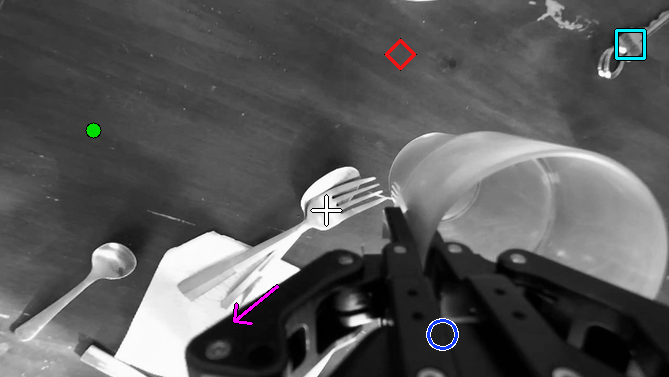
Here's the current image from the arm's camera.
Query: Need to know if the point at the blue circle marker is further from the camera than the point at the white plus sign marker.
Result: No.
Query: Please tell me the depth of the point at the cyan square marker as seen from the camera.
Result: Roughly 294 mm.
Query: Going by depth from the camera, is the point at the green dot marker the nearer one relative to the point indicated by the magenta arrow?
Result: No.
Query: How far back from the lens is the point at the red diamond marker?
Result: Roughly 281 mm.
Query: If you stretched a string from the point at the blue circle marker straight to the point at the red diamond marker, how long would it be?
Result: Roughly 240 mm.
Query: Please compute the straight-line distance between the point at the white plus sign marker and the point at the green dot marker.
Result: Roughly 176 mm.
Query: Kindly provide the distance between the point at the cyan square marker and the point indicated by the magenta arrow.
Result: Roughly 351 mm.
